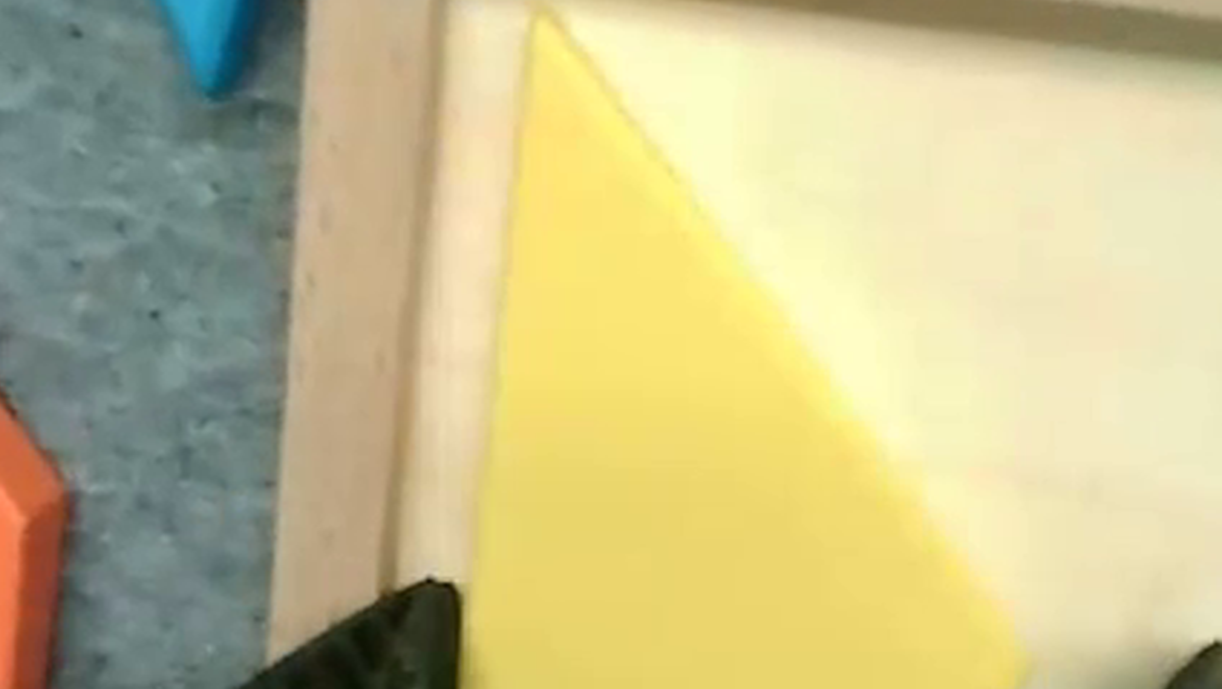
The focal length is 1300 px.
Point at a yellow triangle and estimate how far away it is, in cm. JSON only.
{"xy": [690, 520], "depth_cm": 10.7}
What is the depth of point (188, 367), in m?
0.117
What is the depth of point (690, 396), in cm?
10.4
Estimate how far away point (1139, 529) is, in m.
0.113
